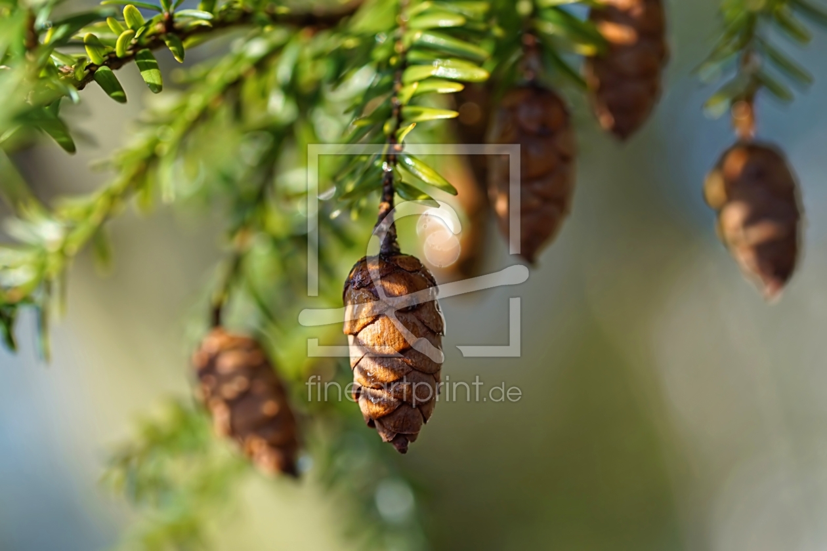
1. Give me the range from the camera to the spot at (268,238).
a. 6.2 in
b. 4.0 in
c. 15.0 in
d. 9.6 in
a
2. Could you estimate how far the brown pine cone near (392,350) is from the camera?
a. 4.1 in
b. 2.0 in
a
3. Tell me which of the small blurred cone near (536,164) and the spot at (94,72) sits nearer to the lens.
a. the spot at (94,72)
b. the small blurred cone near (536,164)
a
4. Tell me the distance from the viewpoint to the spot at (472,144).
a. 1.6 in
b. 2.4 in
c. 6.0 in
d. 3.8 in
c
